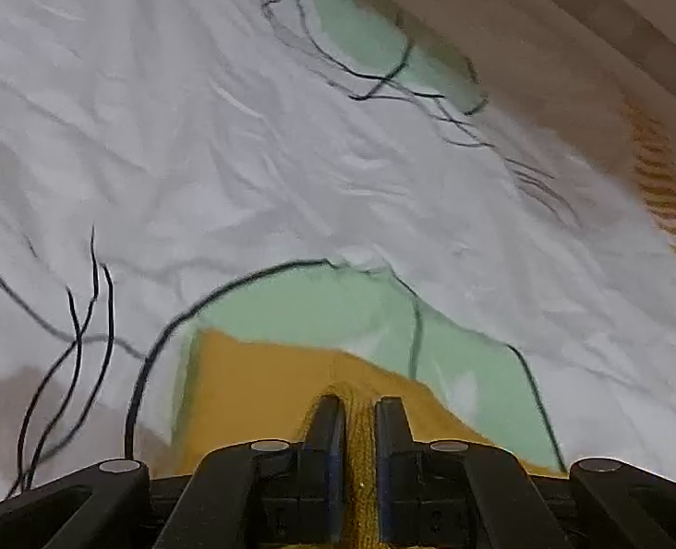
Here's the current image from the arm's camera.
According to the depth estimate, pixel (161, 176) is 13.9 inches from the camera.
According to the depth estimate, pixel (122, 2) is 17.7 inches from the camera.
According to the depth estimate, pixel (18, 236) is 10.8 inches from the camera.
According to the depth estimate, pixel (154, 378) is 10.6 inches from the camera.
